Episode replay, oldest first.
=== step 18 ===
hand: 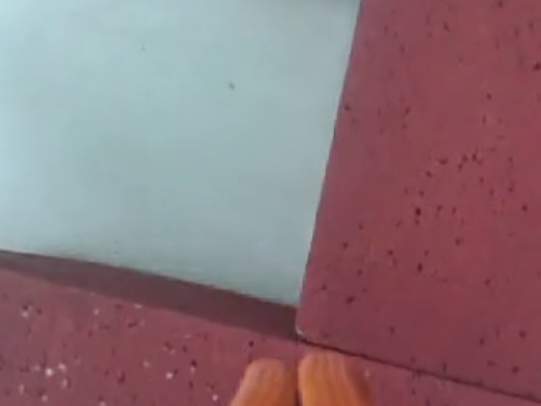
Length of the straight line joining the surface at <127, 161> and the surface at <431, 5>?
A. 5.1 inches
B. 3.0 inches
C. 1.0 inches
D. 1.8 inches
A
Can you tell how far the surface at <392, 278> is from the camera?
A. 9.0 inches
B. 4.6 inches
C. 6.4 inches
A
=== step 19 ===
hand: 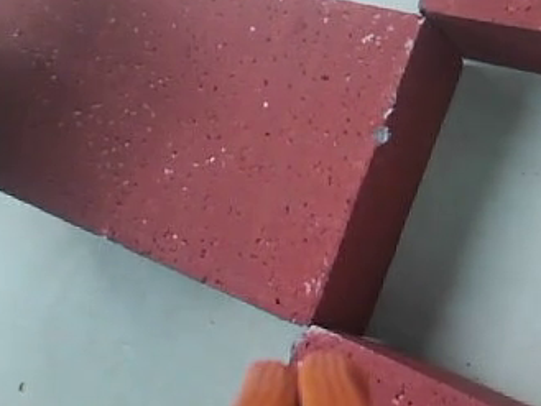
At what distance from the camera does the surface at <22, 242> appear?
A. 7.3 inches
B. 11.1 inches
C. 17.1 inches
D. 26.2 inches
C
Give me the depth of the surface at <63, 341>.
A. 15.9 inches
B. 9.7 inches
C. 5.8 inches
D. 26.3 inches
A
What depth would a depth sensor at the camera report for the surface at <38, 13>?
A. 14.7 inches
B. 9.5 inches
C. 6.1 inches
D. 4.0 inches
A
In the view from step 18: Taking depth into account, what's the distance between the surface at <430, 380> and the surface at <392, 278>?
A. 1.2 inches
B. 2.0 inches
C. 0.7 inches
A
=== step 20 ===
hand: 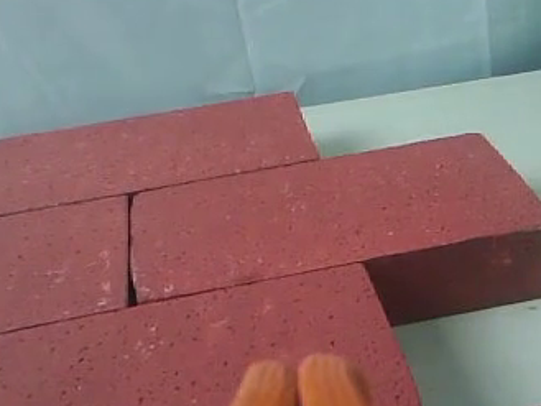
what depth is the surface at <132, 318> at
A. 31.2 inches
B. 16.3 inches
B
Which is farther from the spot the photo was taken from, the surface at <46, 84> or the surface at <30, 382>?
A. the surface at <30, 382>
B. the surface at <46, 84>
B
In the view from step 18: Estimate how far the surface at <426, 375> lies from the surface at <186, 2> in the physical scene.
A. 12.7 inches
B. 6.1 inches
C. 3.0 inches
B
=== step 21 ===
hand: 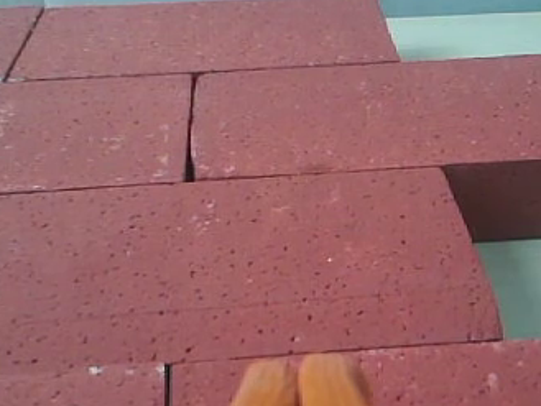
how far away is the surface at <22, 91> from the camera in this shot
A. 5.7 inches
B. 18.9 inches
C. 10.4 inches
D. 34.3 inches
B
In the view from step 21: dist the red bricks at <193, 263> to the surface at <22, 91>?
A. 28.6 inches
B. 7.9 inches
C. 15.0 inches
B
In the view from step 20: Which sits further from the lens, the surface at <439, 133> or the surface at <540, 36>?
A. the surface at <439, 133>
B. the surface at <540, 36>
B
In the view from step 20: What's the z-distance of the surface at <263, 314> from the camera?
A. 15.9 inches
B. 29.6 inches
A
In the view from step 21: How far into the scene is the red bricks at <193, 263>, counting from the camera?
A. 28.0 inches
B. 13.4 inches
B
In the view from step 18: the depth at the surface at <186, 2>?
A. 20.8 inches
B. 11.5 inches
B
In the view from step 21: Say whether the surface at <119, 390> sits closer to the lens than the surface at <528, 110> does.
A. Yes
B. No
A
